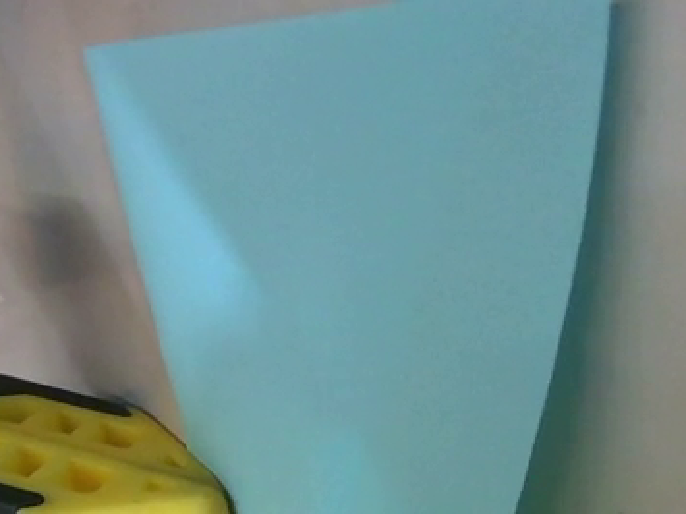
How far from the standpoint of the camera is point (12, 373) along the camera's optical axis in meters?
0.290

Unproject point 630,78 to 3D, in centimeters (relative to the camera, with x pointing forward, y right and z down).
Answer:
(6.5, 2.3, -1.4)

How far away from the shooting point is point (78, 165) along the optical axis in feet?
0.567

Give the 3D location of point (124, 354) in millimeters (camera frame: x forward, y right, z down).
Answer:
(179, -53, 24)

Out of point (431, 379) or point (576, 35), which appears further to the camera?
point (431, 379)

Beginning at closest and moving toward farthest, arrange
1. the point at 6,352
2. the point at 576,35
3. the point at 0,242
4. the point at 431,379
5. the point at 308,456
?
the point at 576,35 < the point at 431,379 < the point at 308,456 < the point at 0,242 < the point at 6,352

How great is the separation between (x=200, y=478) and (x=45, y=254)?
97 millimetres

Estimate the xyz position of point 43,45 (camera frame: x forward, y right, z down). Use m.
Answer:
(0.172, -0.068, -0.048)

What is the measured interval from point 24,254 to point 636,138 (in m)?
0.206

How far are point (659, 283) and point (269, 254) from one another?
0.059 meters

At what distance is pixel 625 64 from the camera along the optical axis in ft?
0.215

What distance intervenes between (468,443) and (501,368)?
1.1 centimetres

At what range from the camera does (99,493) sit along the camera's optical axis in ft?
0.440

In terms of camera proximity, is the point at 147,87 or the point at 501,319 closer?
the point at 501,319

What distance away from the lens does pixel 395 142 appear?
0.287ft

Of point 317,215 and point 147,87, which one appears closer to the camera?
point 317,215

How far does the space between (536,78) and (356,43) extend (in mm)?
25

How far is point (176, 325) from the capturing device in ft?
0.484

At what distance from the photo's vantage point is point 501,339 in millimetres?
81

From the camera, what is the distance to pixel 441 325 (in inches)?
3.45

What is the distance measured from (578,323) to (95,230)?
0.420 ft

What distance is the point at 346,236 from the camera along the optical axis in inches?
3.85

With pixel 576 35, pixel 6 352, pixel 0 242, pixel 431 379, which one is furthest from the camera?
pixel 6 352
